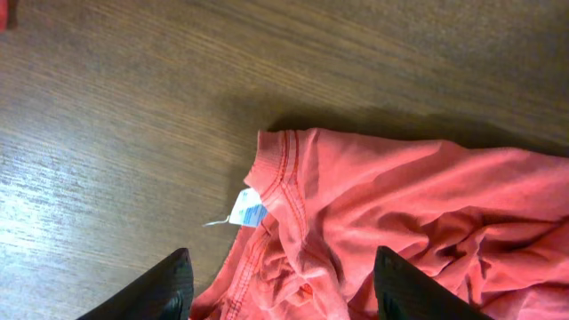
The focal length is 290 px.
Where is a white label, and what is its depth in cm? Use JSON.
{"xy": [250, 212], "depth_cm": 19.6}
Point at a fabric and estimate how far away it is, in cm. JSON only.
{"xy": [463, 207], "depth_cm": 19.3}
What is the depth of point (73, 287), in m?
0.21
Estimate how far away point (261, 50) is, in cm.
17.1
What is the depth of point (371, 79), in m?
0.18
